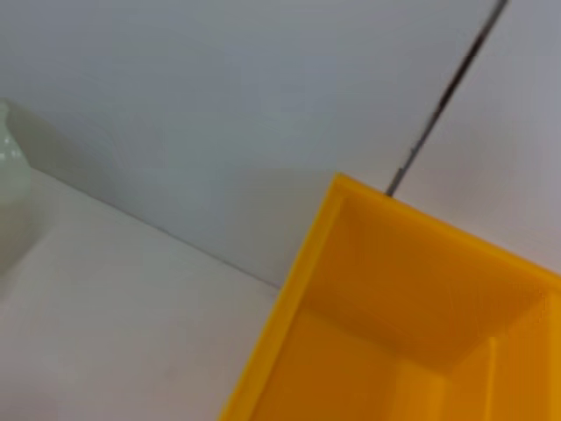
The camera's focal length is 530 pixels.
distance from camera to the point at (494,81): 23.2 centimeters
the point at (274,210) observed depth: 32.4 centimeters
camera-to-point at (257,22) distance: 24.7 centimeters
